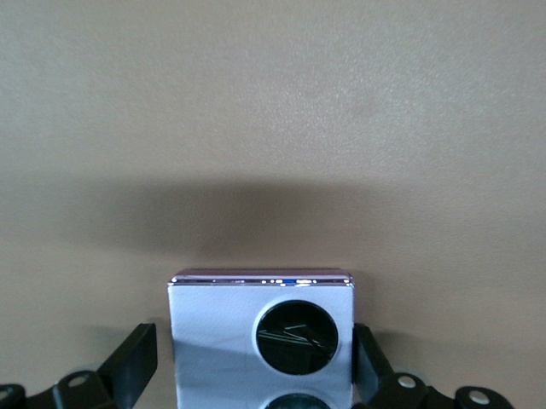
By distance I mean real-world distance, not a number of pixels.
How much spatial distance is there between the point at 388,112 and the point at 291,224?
58 millimetres

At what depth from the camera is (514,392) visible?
14.0 cm

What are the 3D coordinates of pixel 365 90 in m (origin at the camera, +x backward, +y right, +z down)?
(-0.126, 0.034, -0.045)

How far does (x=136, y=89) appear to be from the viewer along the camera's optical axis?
13.1cm

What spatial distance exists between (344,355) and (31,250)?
0.140m

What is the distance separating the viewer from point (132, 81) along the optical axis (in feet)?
0.430

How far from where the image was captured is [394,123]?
127 millimetres

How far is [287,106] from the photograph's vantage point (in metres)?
0.129

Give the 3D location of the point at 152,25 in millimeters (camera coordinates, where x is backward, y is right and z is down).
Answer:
(-127, -48, -71)

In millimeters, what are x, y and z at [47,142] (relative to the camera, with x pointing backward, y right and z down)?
(-137, -95, -27)

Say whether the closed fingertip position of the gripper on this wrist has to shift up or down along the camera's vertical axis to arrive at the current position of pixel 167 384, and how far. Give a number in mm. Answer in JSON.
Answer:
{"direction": "down", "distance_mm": 19}

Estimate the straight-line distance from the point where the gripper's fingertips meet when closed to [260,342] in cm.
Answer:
4.0

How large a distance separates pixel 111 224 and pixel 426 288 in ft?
0.444

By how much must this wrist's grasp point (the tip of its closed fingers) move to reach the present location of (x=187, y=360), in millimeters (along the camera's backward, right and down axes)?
(34, -25, -2)

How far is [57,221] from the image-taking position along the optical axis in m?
0.142

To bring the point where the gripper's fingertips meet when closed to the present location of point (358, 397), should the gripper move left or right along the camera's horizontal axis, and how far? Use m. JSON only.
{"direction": "right", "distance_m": 0.046}

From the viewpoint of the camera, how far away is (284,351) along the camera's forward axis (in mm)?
125

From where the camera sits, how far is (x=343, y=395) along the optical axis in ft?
0.422

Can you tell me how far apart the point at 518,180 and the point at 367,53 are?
0.077 metres

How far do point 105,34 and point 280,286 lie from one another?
12.0 centimetres

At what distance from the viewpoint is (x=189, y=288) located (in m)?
0.126

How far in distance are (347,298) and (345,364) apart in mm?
27
